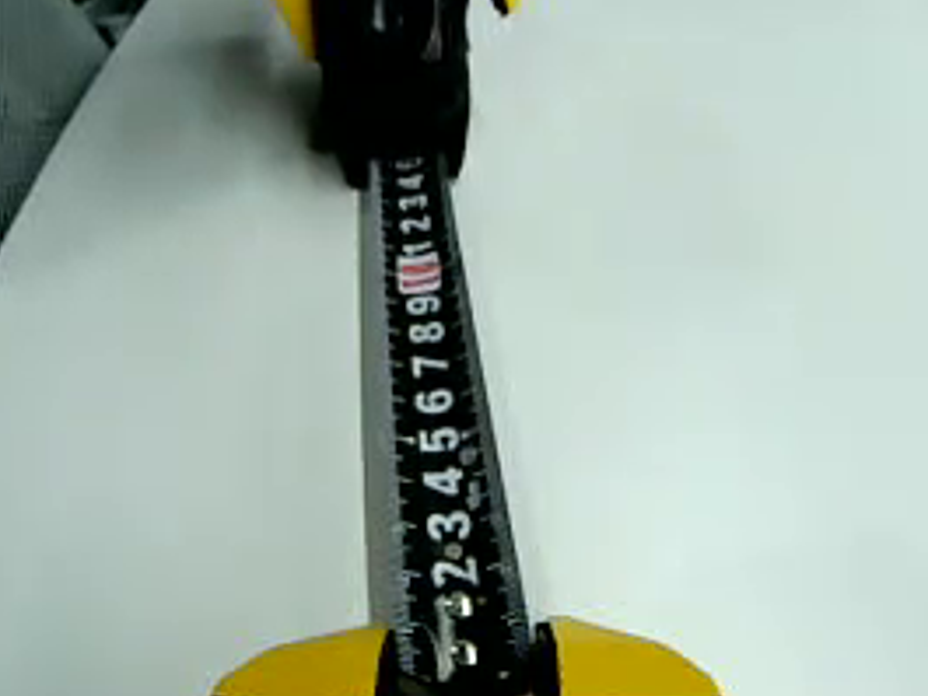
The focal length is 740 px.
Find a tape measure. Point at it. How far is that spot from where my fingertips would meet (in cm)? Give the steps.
Where the fingertips would meet: at (491, 600), depth ~ 12.5 cm
Tape measure: at (453, 610), depth ~ 12.4 cm
Ahead = object depth - fingertip depth = 12.4 - 12.5 = -0.1 cm
Right of the fingertips ~ -0.7 cm
Down from the fingertips ~ 0.2 cm
Straight-line distance = sqrt(ahead**2 + right**2 + down**2) = sqrt((-0.1)**2 + (-0.7)**2 + 0.2**2) = 0.7 cm
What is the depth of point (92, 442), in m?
0.16
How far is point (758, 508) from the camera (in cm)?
14.8
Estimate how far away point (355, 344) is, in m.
0.18
